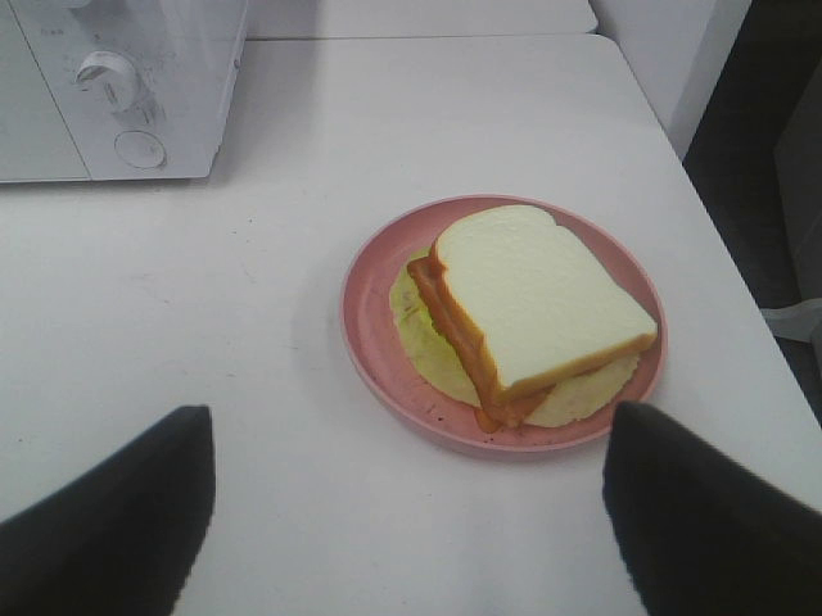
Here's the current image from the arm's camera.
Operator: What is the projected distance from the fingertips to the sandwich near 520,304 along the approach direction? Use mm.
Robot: 256 millimetres
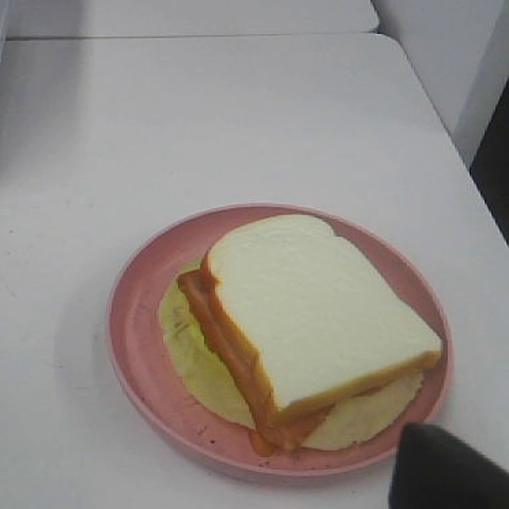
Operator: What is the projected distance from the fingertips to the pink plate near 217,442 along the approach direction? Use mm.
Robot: 232 millimetres
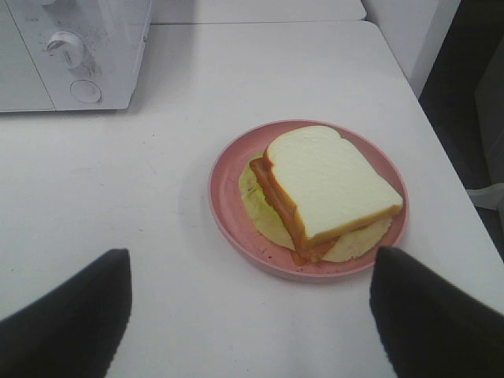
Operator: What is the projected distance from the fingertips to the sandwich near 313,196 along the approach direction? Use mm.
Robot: 245 millimetres
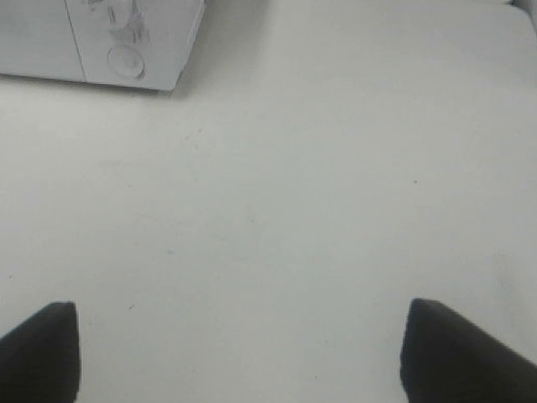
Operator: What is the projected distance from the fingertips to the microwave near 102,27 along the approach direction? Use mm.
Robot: 407 millimetres
